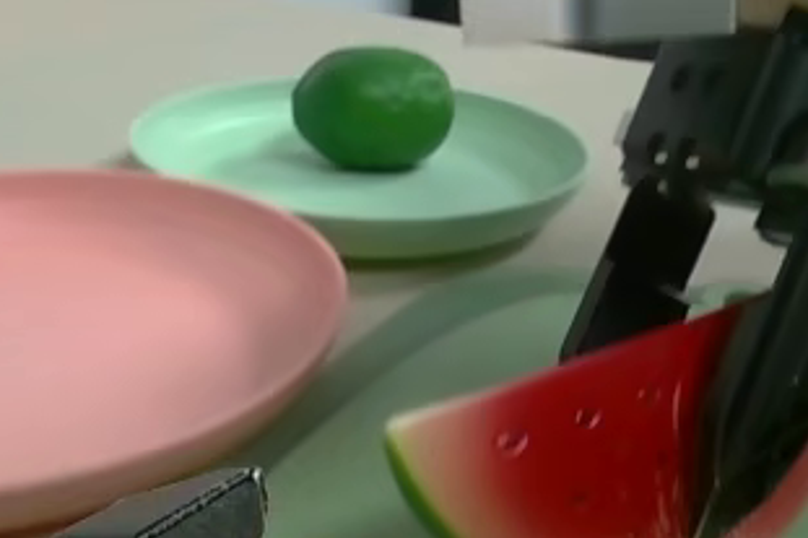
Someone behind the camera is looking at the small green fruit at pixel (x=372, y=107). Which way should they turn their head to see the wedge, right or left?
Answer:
Right
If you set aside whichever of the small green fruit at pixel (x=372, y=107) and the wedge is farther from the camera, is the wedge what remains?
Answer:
Yes
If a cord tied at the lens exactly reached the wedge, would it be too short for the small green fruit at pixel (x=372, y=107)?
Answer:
Yes
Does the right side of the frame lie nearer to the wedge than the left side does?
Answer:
Yes
